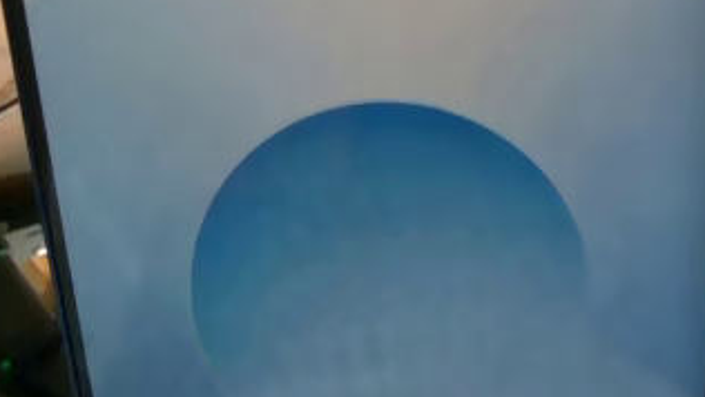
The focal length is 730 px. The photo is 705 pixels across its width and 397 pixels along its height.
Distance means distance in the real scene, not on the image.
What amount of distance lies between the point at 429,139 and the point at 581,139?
0.015 metres

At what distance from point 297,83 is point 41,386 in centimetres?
39.5

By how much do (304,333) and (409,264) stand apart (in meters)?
0.014

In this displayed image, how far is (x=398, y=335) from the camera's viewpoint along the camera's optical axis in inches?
3.08

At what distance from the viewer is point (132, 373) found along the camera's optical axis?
82mm

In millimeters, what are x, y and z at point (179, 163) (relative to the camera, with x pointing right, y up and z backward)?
(-18, 3, -77)

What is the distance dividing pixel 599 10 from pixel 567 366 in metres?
0.038

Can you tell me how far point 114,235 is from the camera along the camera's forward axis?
0.079 metres

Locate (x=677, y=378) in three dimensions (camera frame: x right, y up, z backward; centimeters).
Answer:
(3.6, -2.0, -7.7)

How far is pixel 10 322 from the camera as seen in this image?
426 millimetres

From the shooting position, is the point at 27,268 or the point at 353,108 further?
the point at 27,268

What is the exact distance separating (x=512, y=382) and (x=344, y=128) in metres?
0.033

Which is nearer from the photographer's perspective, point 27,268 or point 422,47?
point 422,47

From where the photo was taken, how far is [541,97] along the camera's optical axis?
2.83 inches

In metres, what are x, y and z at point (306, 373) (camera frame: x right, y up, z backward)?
(-0.005, -0.020, -0.080)

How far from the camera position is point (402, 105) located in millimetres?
73

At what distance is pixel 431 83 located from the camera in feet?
0.238

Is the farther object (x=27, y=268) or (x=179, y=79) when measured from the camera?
(x=27, y=268)

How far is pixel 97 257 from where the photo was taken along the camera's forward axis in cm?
8.0

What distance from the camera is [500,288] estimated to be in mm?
76

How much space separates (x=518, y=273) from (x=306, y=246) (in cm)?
2.3
